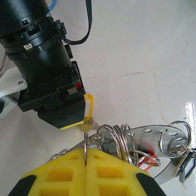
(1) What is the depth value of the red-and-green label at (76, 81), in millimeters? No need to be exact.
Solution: 156 millimetres
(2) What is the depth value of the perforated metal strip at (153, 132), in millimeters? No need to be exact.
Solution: 117 millimetres
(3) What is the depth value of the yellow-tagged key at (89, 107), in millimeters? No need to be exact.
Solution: 258 millimetres
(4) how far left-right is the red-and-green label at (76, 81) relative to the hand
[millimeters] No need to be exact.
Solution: 9 millimetres left
